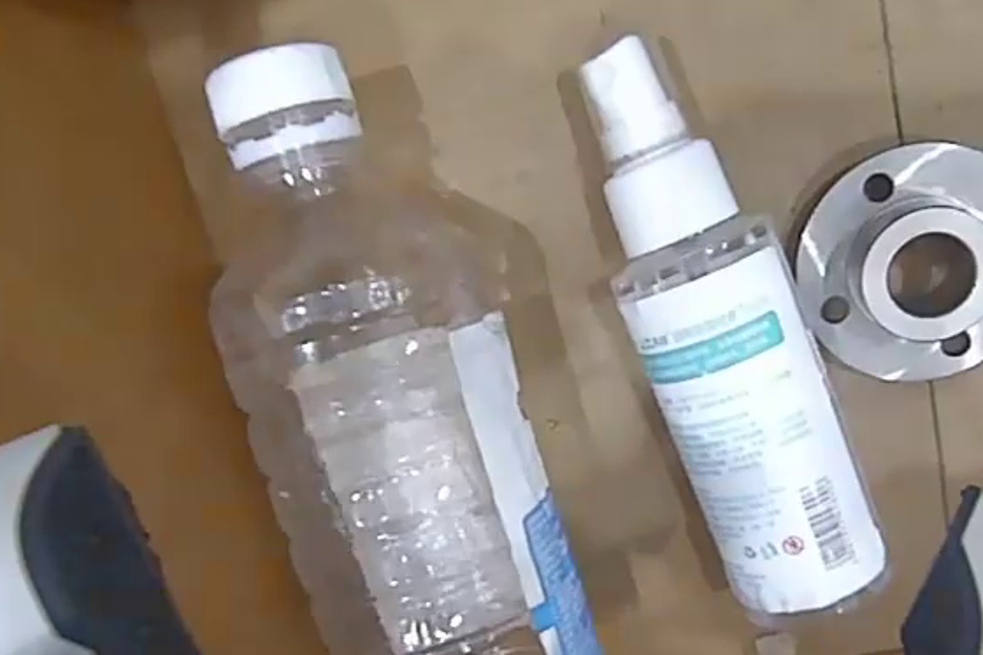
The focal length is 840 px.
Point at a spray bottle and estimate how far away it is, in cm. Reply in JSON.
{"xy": [738, 378], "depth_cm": 18.2}
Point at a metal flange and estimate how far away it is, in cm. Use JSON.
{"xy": [915, 257], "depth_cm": 19.8}
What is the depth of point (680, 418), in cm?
19.2
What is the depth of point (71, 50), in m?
0.181
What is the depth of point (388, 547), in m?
0.193
